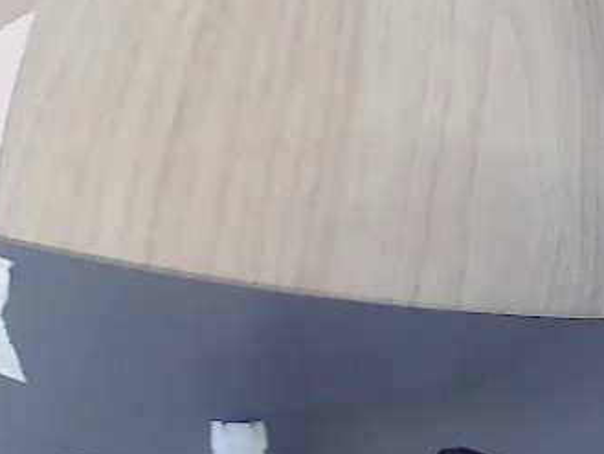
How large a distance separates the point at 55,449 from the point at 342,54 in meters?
0.120

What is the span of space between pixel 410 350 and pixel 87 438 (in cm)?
8.0

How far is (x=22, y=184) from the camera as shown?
10.3 centimetres

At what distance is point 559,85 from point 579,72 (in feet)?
0.040

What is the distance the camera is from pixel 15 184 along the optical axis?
0.103 meters

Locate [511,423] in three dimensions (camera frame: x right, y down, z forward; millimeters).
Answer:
(59, 55, 121)

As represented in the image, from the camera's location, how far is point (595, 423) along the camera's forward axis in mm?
127

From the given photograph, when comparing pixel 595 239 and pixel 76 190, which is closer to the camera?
pixel 76 190

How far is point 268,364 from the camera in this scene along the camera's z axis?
0.111 m

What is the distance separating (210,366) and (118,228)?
0.118 ft

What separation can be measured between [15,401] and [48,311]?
1.11 inches

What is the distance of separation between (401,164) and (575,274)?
0.204ft

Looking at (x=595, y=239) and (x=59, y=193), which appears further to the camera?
(x=595, y=239)

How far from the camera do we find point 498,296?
120mm

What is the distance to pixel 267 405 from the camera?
4.38 inches

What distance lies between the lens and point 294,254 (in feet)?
0.369

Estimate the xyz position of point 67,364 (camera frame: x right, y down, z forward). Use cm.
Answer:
(-5.3, 3.2, 10.4)

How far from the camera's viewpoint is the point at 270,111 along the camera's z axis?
11.2 centimetres

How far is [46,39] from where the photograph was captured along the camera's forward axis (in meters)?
0.104

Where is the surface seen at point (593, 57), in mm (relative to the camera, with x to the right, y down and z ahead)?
(94, -52, 127)
